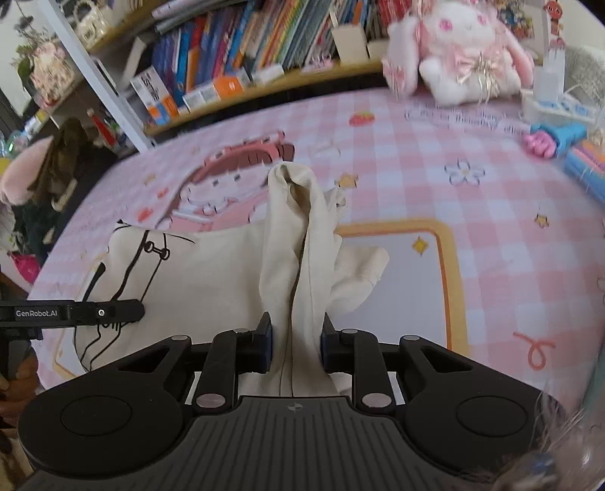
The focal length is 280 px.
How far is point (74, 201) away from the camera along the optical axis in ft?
2.016

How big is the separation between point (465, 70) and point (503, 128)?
0.300 ft

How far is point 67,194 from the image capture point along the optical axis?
60.9cm

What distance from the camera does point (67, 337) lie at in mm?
307

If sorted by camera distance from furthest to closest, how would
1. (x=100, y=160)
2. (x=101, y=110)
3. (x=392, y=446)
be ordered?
(x=100, y=160), (x=101, y=110), (x=392, y=446)

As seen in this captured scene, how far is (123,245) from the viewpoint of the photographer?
0.228m

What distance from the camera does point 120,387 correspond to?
0.054 metres

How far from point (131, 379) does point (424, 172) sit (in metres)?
0.288

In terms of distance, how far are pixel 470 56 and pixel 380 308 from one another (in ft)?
1.138

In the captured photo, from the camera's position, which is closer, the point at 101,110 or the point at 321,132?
the point at 321,132

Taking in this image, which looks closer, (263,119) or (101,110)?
(263,119)

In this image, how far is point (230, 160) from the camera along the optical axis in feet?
1.332

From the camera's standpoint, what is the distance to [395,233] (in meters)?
0.227

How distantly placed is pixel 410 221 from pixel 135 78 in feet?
2.048

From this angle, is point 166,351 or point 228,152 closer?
point 166,351

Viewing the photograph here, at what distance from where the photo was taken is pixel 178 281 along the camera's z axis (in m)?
0.203

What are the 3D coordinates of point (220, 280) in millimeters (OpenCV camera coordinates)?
(-50, 20, 192)

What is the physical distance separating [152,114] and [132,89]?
0.117 metres

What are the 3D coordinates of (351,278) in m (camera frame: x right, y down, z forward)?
(0.032, 0.015, 0.149)

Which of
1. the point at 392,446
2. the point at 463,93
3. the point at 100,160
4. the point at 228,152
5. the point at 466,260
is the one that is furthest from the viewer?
the point at 100,160

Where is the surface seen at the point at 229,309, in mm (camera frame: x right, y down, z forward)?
(-41, 38, 179)

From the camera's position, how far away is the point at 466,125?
0.913 ft

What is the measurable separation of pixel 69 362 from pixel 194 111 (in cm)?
54.4
